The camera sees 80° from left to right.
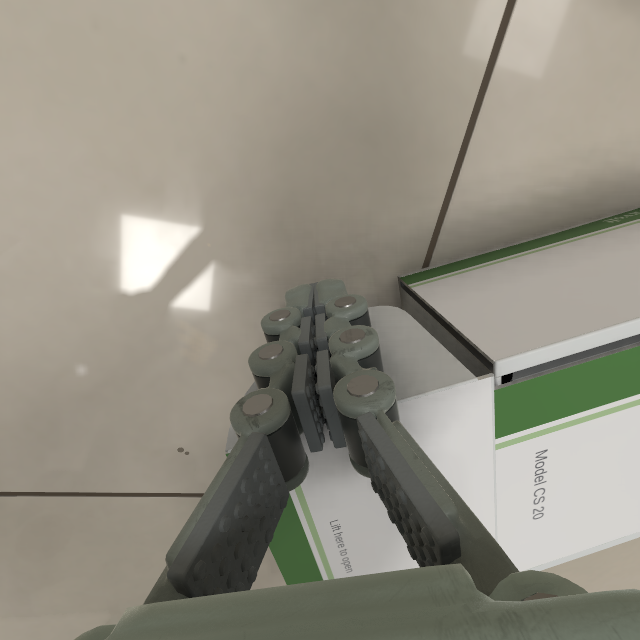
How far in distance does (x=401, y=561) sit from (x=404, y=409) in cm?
7.7

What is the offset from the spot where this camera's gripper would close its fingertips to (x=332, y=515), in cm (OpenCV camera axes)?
(0.5, 6.8, -1.5)

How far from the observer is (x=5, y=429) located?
19.5 cm

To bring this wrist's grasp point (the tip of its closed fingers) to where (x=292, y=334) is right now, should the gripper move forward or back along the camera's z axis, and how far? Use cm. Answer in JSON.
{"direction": "back", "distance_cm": 2.7}

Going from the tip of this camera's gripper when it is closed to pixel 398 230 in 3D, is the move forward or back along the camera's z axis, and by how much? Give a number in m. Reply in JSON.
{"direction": "forward", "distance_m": 0.037}

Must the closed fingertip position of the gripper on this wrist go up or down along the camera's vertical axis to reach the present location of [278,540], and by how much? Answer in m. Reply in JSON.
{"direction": "down", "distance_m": 0.077}

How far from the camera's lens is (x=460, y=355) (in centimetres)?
14.5

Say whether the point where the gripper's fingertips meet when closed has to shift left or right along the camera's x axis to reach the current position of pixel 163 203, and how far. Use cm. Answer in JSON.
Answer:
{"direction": "left", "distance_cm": 6.7}

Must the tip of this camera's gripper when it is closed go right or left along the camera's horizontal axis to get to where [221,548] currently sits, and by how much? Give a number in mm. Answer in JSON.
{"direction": "left", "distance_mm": 18}

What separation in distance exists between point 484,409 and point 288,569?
94 millimetres

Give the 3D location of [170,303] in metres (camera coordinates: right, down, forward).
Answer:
(-0.071, -0.008, 0.182)

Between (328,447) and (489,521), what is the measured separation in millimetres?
81

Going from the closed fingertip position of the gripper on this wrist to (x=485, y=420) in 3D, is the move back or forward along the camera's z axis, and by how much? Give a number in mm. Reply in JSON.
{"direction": "back", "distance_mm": 23}

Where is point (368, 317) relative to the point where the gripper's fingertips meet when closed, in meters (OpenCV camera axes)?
(0.017, -0.002, -0.016)

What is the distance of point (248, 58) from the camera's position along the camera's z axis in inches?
5.80

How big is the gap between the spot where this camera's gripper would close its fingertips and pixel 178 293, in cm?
7.5

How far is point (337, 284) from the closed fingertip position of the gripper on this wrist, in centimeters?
1.7

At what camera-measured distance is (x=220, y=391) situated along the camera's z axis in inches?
8.17

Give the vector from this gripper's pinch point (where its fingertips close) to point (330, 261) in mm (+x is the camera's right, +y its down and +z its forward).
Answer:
(5, -30, 38)

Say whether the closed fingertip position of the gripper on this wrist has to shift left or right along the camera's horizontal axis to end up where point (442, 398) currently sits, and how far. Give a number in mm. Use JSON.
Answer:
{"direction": "right", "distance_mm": 39}
